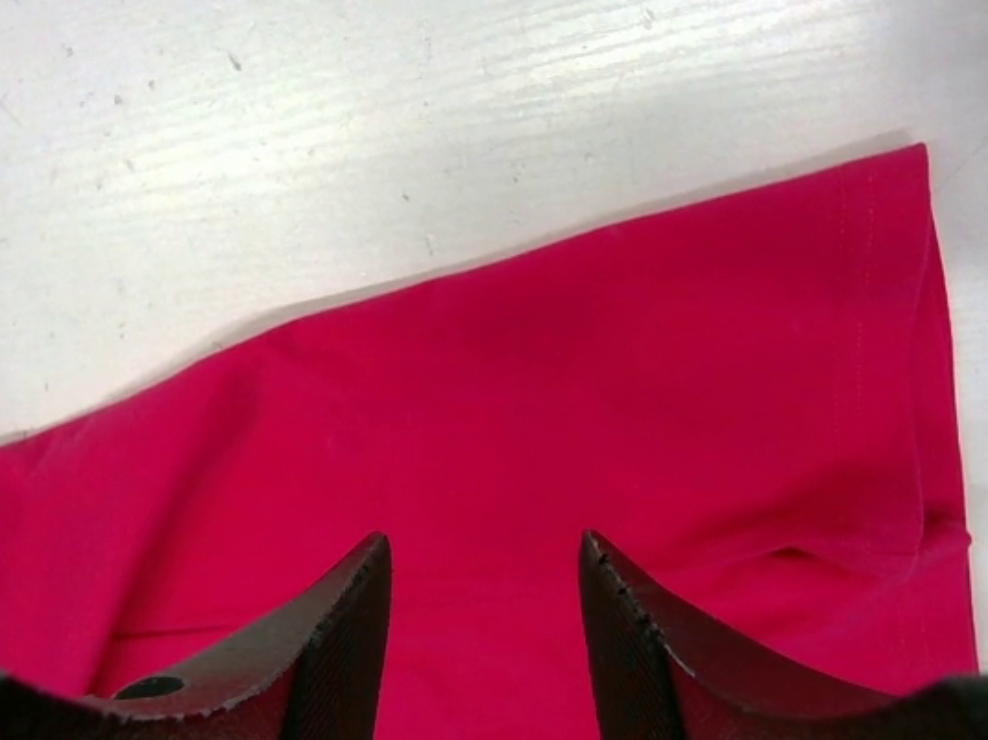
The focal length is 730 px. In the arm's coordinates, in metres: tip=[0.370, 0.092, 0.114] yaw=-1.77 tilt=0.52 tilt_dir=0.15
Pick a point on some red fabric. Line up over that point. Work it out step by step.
Red fabric: pixel (710, 384)
Going straight down, the gripper lands at: (549, 381)
Gap right in the picture ≈ 0.052 m
Gap up in the picture ≈ 0.001 m
Picture right, in the arm's axes = (cos(yaw), sin(yaw)) = (cos(-1.77), sin(-1.77)) = (-0.198, -0.980)
Picture up, in the arm's axes = (-sin(yaw), cos(yaw)) = (0.980, -0.198)
Move = gap right × picture right + gap up × picture up = 0.052 × (-0.198, -0.980) + 0.001 × (0.980, -0.198) = (-0.009, -0.051) m
Target = tip + move = (0.370, 0.092) + (-0.009, -0.051) = (0.361, 0.041) m
Distance to move = √((-0.009)² + (-0.051)²) = 0.052 m
Lined up already (within 0.02 m)? 0.052 ≥ 0.02, so no
